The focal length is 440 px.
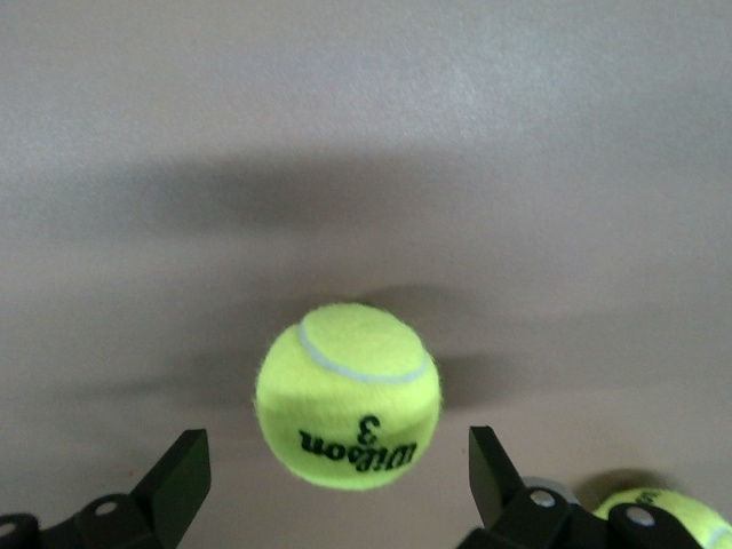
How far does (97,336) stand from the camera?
7.97 inches

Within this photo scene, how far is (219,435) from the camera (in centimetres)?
21.7

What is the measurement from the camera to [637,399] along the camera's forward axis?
0.673 feet

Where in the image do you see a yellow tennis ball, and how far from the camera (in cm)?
(349, 395), 14.2 cm

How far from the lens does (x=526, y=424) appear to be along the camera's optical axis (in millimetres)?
211

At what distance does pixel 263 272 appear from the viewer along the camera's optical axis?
0.628 feet

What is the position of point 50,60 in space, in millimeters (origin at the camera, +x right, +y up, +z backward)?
(-122, 83, -168)

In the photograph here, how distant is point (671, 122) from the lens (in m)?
0.170

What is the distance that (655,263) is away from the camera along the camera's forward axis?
0.186 metres

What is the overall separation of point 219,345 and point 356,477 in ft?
0.299

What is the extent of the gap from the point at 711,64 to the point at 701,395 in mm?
143

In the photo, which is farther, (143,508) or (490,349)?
(490,349)

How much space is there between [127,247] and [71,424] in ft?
0.328

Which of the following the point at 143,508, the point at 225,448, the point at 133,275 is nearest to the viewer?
the point at 143,508

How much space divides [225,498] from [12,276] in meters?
0.147

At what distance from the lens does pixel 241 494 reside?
8.93 inches

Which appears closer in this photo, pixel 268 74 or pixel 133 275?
pixel 268 74

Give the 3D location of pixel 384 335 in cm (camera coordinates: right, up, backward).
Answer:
(0.6, -2.1, -15.6)
